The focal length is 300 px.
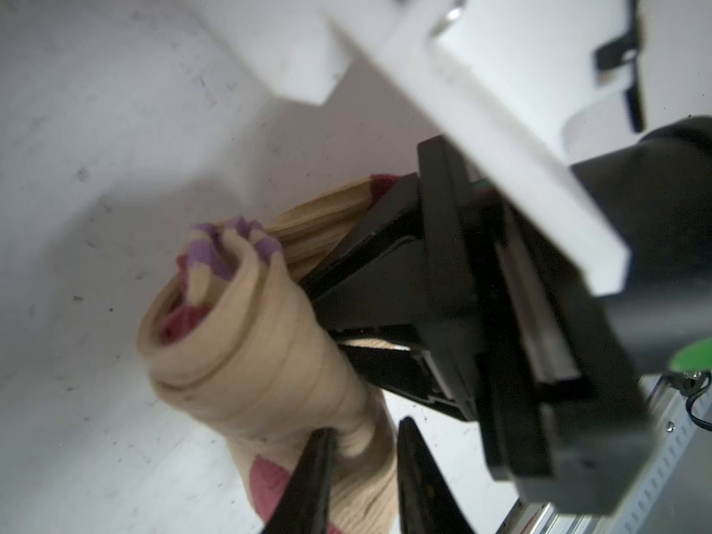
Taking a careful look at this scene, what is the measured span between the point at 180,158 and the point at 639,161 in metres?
0.137

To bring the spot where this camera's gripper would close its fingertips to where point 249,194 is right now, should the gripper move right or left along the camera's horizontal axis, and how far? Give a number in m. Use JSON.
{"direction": "left", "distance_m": 0.044}

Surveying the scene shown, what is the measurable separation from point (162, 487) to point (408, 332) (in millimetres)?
128

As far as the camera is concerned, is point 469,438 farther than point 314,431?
Yes

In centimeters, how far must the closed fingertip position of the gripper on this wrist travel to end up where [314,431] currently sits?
1.7

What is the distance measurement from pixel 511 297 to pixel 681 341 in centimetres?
3.6

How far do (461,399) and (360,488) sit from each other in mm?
43

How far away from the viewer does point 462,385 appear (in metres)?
0.082

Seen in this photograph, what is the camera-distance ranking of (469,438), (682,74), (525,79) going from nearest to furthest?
1. (525,79)
2. (469,438)
3. (682,74)

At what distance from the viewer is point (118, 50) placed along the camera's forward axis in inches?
3.89

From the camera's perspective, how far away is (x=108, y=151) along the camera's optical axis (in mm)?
102

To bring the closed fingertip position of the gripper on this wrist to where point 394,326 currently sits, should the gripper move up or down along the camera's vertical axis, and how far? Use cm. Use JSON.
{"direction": "up", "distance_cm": 3.5}

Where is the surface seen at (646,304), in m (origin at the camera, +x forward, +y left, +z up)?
(0.060, -0.060, -0.007)

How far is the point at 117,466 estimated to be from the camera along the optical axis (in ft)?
0.396

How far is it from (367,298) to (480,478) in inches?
7.12

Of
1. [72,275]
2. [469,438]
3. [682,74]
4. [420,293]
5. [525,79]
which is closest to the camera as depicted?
[525,79]

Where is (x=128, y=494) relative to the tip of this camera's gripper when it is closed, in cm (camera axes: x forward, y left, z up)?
(2.9, 9.2, -3.5)

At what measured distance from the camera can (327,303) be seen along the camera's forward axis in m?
0.095

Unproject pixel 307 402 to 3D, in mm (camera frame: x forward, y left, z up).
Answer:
(84, 13, -35)

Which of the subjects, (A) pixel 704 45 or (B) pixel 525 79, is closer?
(B) pixel 525 79

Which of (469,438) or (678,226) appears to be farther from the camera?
(469,438)

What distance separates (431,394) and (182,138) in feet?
0.398

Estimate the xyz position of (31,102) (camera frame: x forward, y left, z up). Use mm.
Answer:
(94, 100, 47)

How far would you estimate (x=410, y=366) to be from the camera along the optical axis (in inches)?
4.42

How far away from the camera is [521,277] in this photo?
0.212ft

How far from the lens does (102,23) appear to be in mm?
97

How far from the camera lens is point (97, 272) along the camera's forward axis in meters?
0.107
